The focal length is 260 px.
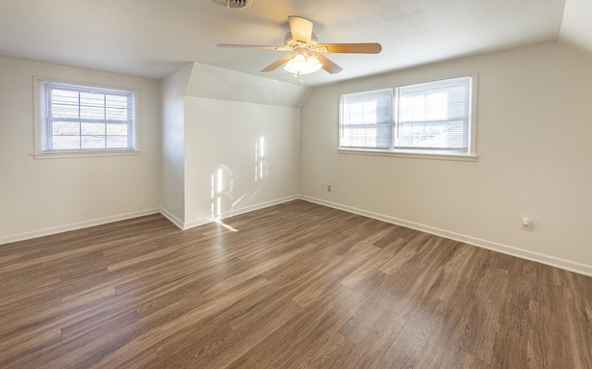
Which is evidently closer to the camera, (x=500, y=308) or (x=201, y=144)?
(x=500, y=308)

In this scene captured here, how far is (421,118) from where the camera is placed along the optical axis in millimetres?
3777

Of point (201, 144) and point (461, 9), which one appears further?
point (201, 144)

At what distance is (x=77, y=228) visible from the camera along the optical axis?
3.90 m

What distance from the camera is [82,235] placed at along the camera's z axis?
3.66 m

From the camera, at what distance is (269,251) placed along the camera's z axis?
3.17 m

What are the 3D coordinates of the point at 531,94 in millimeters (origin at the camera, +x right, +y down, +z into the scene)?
(2569, -974, 2836)

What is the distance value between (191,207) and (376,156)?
3.06 metres

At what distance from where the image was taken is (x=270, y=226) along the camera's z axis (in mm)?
4042

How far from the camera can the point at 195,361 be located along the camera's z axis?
1.62 m

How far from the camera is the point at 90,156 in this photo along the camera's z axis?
3970mm

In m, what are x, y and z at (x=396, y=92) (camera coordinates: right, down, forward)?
(1.53, -1.41, 4.01)

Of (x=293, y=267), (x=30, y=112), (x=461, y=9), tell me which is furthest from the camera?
(x=30, y=112)

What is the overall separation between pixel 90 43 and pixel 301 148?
12.2ft

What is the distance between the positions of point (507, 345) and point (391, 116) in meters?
3.21

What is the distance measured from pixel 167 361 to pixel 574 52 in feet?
14.4

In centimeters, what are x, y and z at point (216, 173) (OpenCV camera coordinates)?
(-131, -17, 434)

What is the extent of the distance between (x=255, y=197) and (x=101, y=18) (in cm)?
332

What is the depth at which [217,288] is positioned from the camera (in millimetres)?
2396

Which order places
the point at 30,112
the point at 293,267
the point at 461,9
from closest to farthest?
the point at 461,9, the point at 293,267, the point at 30,112

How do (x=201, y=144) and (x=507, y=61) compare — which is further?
(x=201, y=144)

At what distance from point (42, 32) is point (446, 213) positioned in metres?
4.93

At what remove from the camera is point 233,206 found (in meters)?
4.64
